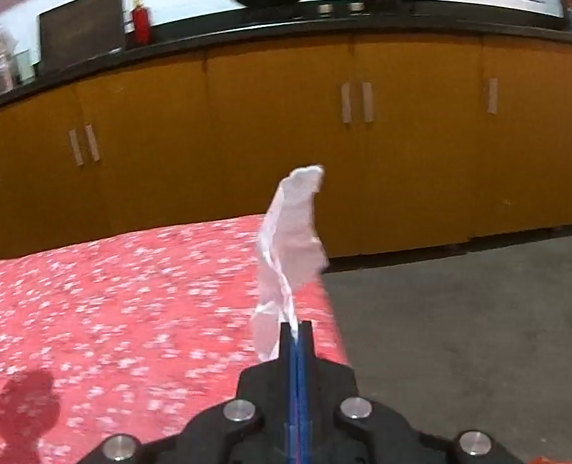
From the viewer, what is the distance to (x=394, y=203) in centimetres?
112.3

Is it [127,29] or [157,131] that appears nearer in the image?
[157,131]

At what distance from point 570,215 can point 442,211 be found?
58.1 centimetres

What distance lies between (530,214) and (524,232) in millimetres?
146

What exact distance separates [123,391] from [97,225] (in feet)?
3.187

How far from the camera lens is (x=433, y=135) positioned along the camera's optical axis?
101.9cm

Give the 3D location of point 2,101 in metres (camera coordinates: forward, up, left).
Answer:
(0.895, 0.406, 0.875)

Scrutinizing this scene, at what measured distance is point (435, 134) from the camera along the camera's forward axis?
40.12 inches

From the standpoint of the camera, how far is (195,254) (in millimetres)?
447

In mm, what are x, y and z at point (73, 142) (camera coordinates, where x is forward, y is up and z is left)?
(980, 264, 623)

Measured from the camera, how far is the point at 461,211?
3.749 feet

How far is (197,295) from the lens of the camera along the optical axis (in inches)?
14.97

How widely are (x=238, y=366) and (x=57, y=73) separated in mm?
1014

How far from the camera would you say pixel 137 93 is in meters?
0.932

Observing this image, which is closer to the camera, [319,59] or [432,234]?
[319,59]

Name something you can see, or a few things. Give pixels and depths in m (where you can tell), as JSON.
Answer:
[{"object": "white paper", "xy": [290, 232]}, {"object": "table", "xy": [122, 306], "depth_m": 0.374}]

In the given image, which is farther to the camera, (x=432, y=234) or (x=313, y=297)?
(x=432, y=234)

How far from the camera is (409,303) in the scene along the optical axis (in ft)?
3.530
